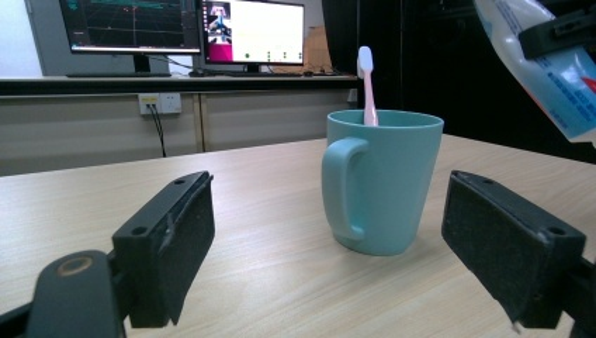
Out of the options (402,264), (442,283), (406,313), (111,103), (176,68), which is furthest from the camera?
(176,68)

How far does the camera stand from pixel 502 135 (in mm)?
1166

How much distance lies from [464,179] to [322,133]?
5.714ft

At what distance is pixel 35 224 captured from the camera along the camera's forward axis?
0.903 feet

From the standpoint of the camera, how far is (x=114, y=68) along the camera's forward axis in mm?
1935

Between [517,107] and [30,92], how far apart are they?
1.61 metres

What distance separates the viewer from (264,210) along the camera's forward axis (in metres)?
0.31

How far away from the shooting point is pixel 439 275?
0.21 m

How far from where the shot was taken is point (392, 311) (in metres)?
0.18

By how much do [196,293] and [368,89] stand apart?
21.3 centimetres

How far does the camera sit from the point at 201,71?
1606 mm

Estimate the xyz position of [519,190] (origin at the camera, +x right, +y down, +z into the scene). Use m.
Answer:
(0.266, 0.026, 0.364)

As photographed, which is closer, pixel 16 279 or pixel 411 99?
pixel 16 279

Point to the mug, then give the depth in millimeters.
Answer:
[383, 183], 206 millimeters

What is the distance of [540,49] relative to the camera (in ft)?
0.75

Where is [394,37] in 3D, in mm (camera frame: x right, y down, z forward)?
(443, -608, 1401)

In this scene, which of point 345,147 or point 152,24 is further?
point 152,24

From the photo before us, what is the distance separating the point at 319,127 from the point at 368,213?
160.7 cm
